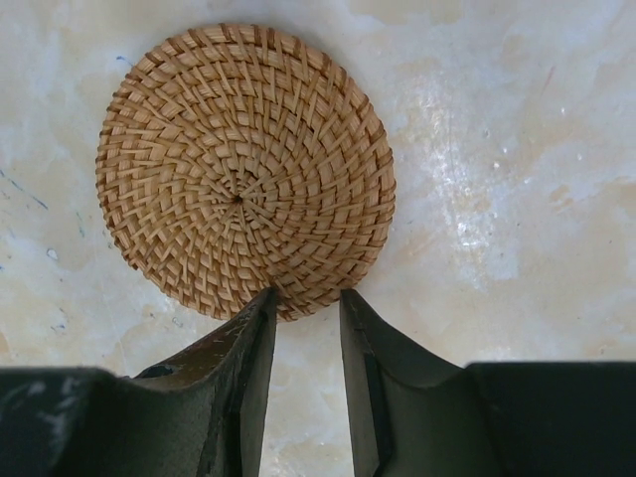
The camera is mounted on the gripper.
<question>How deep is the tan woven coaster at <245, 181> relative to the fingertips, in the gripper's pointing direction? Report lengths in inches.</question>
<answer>0.9 in</answer>
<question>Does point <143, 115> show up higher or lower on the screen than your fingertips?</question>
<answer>higher</answer>
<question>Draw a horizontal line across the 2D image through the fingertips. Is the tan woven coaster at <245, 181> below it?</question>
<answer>no</answer>
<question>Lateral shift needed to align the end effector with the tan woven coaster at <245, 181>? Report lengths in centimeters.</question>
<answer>left 2.1 cm</answer>
